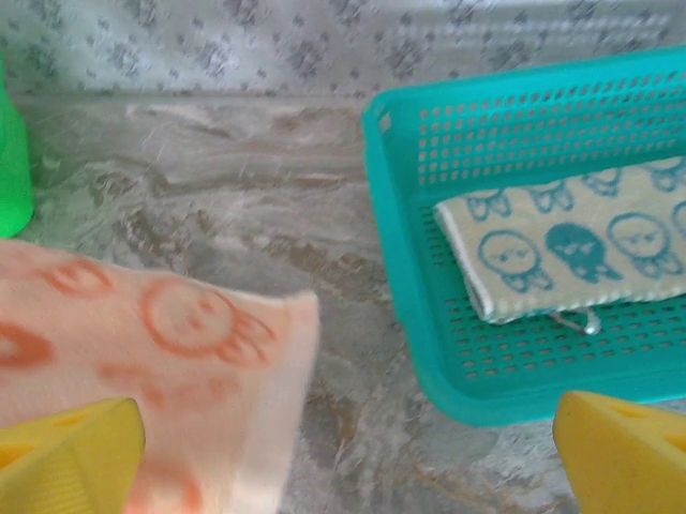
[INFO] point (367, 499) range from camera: 28.6 cm
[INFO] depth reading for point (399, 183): 38.5 cm
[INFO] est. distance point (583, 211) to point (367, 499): 29.2 cm
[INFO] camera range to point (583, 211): 36.1 cm
